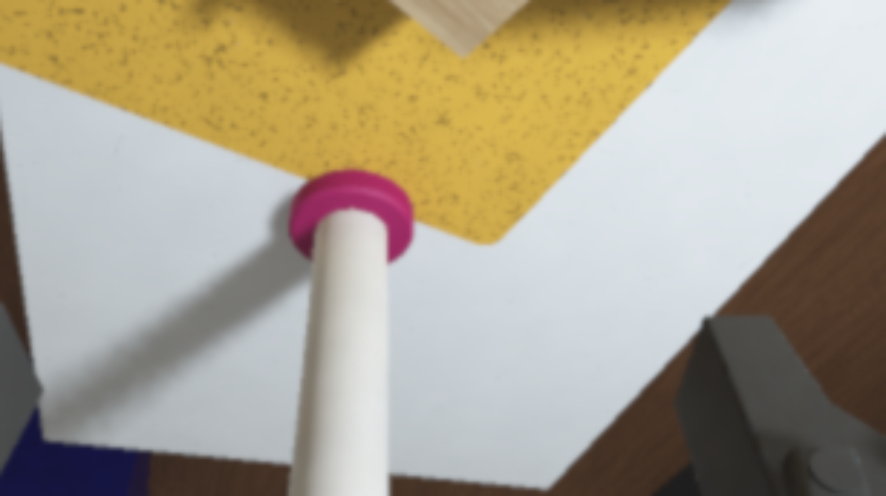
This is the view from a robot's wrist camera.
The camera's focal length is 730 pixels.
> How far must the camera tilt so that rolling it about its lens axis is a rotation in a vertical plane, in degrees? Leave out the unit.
42
